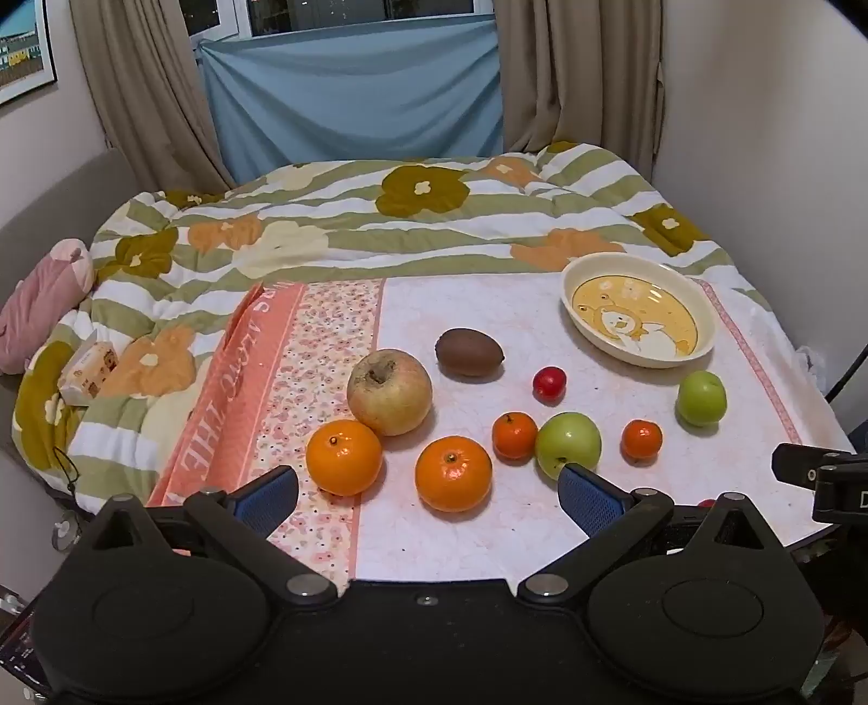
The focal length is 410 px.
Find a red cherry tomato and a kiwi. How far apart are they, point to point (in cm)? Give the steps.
Red cherry tomato: pixel (549, 384), depth ≈ 35.7 cm
Kiwi: pixel (468, 351), depth ≈ 37.8 cm
Difference across the image ≈ 7.8 cm
Depth difference = 37.8 - 35.7 = 2.1 cm
Total distance = sqrt(difference across the image^2 + depth difference^2) = sqrt(7.8^2 + 2.1^2) = 8.1 cm
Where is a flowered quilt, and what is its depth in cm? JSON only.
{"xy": [379, 216], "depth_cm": 99.6}
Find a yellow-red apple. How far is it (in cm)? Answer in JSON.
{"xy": [389, 391], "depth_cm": 31.6}
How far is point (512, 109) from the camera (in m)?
1.19
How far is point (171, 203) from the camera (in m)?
1.12
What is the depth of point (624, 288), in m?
0.47
